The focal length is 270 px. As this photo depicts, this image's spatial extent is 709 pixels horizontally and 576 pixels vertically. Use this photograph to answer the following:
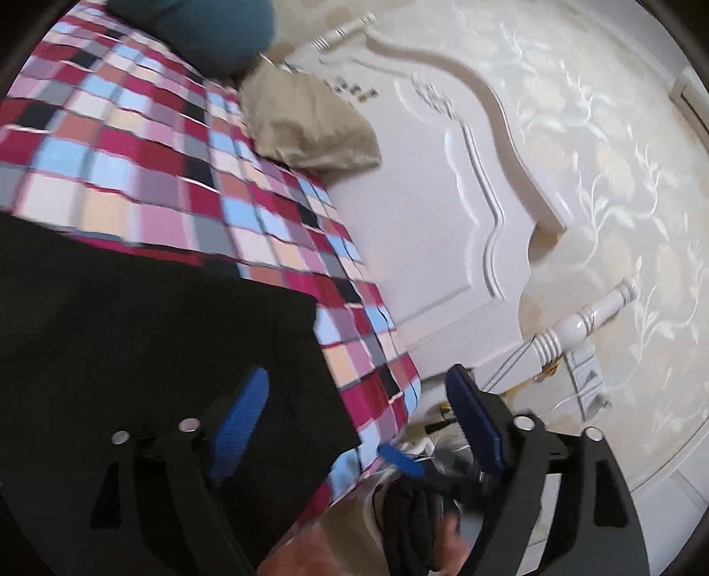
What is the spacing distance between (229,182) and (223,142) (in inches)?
4.57

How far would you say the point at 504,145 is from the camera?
0.550m

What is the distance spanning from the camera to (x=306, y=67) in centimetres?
88.2

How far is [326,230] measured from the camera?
590mm

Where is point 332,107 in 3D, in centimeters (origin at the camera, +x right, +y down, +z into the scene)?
(-6.5, -51.3, 60.9)

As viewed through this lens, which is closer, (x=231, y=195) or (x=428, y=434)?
(x=231, y=195)

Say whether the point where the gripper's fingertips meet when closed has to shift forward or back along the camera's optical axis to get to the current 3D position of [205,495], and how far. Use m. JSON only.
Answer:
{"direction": "back", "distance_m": 0.084}

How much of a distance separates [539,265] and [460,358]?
308 millimetres

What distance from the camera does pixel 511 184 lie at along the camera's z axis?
1.844 ft

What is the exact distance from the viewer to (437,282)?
0.634m

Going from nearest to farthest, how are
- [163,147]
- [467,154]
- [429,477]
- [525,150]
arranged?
1. [429,477]
2. [163,147]
3. [525,150]
4. [467,154]

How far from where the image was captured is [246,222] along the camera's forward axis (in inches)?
13.91

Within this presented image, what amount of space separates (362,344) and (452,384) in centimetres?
34.9

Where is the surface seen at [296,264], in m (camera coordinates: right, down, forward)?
(-0.092, -0.049, 0.411)

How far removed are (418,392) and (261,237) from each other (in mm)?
454

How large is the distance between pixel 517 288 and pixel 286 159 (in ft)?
2.027

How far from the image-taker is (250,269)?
31.4cm

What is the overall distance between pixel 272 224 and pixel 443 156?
0.509 metres

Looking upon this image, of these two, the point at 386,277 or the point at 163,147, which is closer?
the point at 163,147

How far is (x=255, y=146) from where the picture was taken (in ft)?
1.563

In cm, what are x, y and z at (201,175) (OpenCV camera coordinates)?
(-21.9, -17.1, 31.0)

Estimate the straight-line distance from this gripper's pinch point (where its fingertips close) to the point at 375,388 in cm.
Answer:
30.7

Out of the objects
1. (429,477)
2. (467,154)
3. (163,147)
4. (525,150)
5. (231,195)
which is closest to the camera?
(429,477)

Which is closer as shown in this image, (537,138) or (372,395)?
(372,395)

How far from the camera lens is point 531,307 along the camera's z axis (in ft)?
1.851

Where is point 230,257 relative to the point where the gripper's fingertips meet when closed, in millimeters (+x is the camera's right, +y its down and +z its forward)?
(-148, -80, 163)

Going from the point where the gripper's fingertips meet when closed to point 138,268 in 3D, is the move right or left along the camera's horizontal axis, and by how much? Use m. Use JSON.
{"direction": "left", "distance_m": 0.151}
